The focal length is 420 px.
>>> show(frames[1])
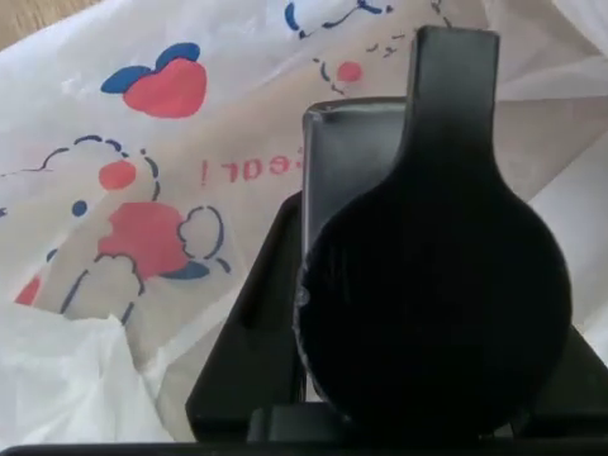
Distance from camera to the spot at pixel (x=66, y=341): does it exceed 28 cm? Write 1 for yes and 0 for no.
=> 0
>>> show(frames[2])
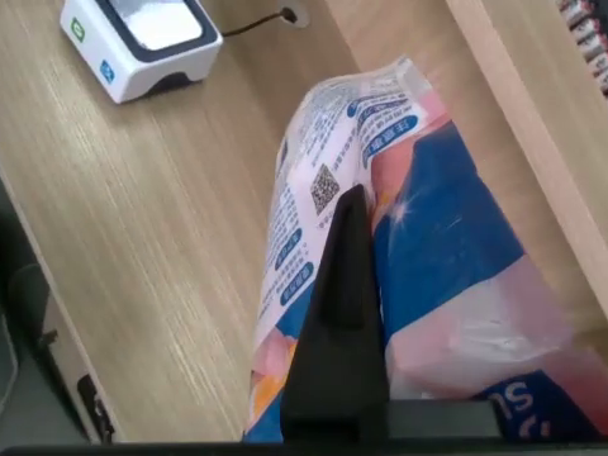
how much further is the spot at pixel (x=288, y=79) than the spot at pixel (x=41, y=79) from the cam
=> 16.8 cm
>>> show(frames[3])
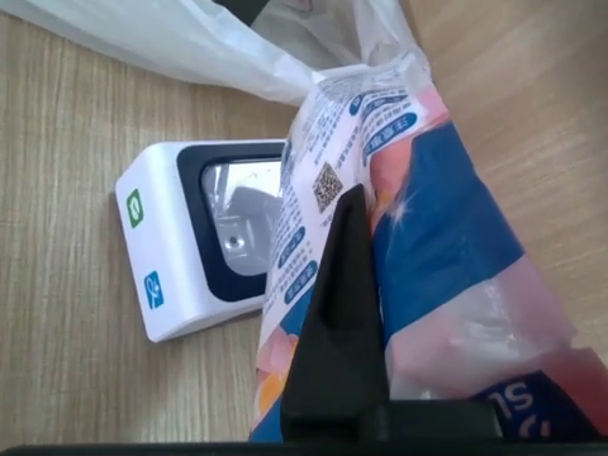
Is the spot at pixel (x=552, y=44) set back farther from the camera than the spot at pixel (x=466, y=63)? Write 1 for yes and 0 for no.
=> 0
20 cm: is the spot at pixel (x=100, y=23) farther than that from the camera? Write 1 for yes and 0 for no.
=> 1
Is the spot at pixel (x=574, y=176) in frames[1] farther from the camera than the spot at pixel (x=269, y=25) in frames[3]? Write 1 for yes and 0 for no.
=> 0
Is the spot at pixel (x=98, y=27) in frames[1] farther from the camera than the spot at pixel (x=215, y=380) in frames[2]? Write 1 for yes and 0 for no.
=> 0
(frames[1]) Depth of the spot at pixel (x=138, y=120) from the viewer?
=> 14.7 cm
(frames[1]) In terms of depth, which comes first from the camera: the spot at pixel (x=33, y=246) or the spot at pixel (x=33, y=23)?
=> the spot at pixel (x=33, y=246)
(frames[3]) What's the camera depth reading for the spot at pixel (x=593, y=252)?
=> 33.3 cm
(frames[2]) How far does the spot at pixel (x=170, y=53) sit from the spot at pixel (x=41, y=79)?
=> 10.8 cm
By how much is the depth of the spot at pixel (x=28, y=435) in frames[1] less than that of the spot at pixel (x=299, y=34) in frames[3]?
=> 22.8 cm
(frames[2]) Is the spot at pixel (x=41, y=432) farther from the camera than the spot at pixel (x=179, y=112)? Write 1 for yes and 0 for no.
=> 1
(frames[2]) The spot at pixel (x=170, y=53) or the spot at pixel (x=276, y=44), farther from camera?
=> the spot at pixel (x=276, y=44)
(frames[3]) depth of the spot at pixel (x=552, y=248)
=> 35.9 cm
